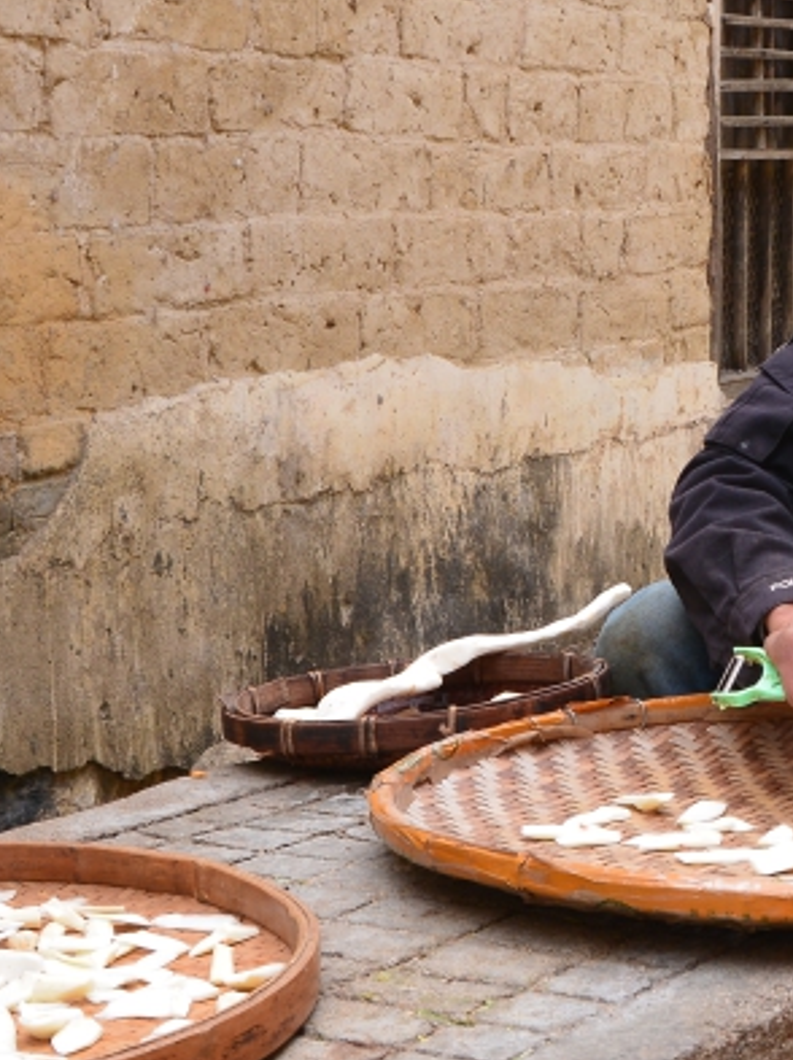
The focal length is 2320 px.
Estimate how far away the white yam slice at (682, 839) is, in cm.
240.6
